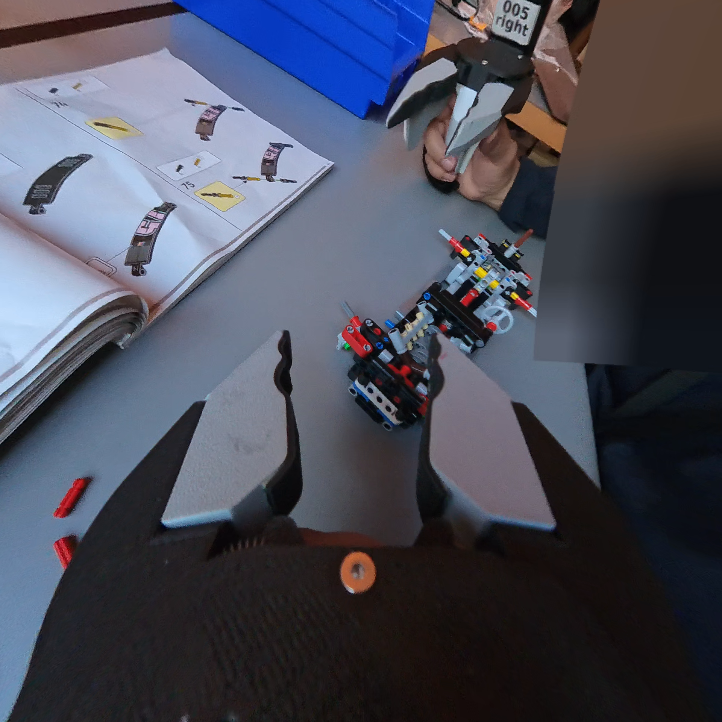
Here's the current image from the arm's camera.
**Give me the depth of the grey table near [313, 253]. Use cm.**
25.5

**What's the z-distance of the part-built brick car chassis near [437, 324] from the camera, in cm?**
21.6

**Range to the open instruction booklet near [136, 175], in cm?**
22.0

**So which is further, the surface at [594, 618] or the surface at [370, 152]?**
surface at [370, 152]

